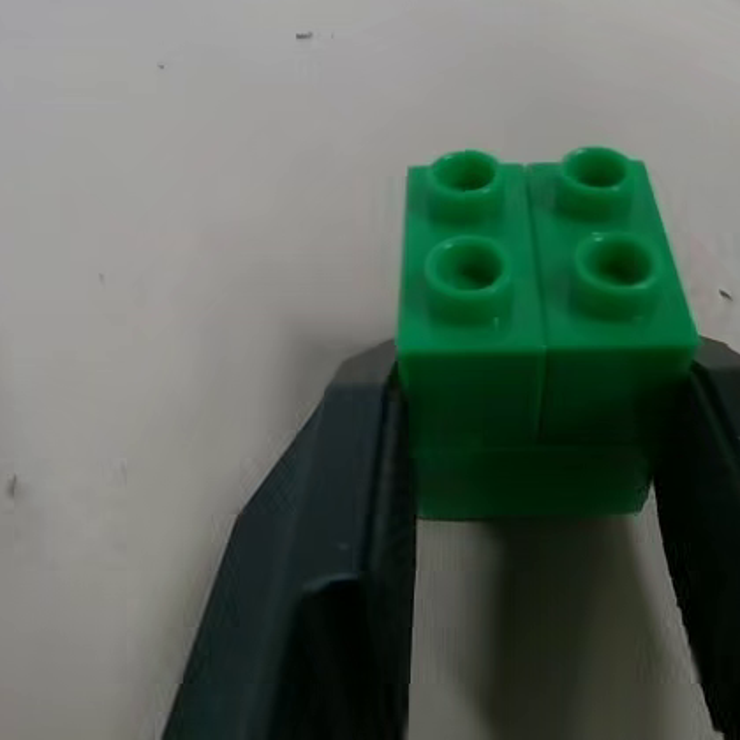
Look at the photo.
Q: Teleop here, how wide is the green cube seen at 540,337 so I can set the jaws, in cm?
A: The green cube seen at 540,337: about 3.2 centimetres.
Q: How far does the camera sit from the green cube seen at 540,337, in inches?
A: It's 2.9 inches away.
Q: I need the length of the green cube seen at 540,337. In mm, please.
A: Looks like 46 millimetres.
